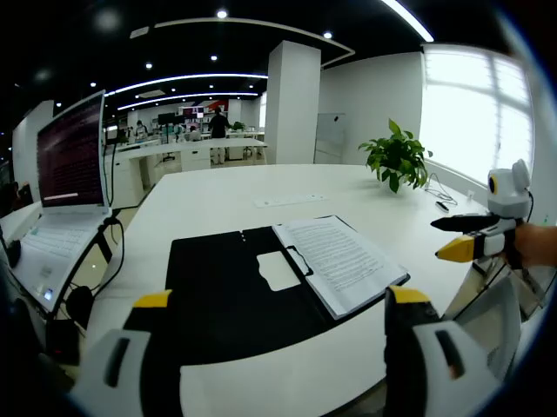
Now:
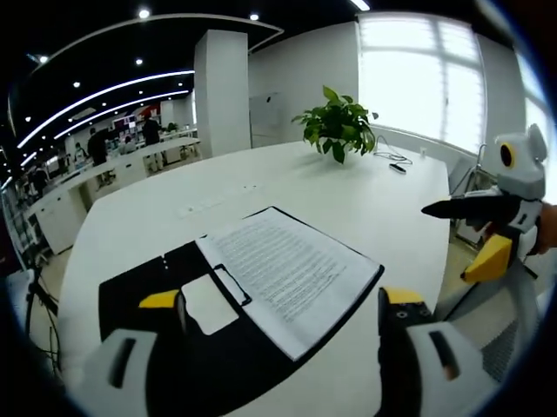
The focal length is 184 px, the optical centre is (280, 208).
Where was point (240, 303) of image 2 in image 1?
[304, 274]
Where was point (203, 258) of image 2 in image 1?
[277, 239]
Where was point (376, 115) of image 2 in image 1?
[431, 154]
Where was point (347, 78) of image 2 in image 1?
[410, 110]
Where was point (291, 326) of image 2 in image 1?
[339, 294]
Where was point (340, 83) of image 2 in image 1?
[403, 114]
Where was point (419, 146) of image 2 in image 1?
[468, 189]
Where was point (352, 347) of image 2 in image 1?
[377, 321]
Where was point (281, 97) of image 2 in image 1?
[347, 118]
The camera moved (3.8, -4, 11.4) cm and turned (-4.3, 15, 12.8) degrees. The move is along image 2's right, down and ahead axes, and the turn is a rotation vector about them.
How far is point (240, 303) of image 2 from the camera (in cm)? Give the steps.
In image 1: (304, 274)
Lens distortion: too large to triangulate
Depth by eye ≈ 23.2 cm
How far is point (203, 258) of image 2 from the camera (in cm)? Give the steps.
In image 1: (277, 239)
Lens distortion: too large to triangulate
Depth by eye ≈ 32.1 cm
